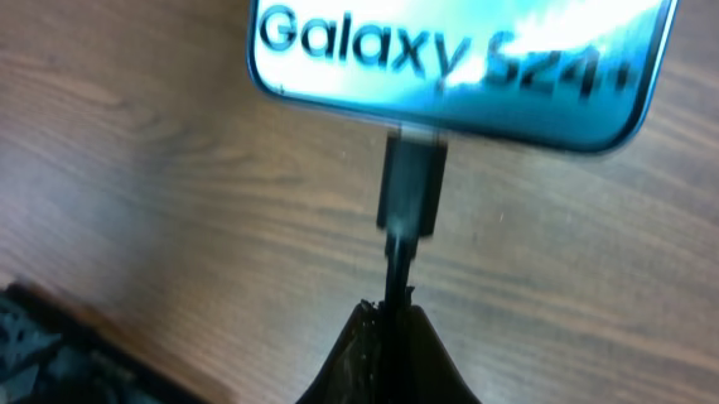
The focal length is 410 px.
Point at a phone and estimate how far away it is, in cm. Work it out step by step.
Pixel: (492, 43)
Opposite edges: (247, 51), (662, 51)
Size in the image = 662 − 247 = 415 px
Physical size ≈ 7.3 cm
Distance from the camera = focal length × physical size ÷ size in the image = 410 × 7.3 ÷ 415 = 7.2 cm
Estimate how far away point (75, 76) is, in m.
0.372
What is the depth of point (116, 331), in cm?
36.3
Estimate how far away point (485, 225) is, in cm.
28.0
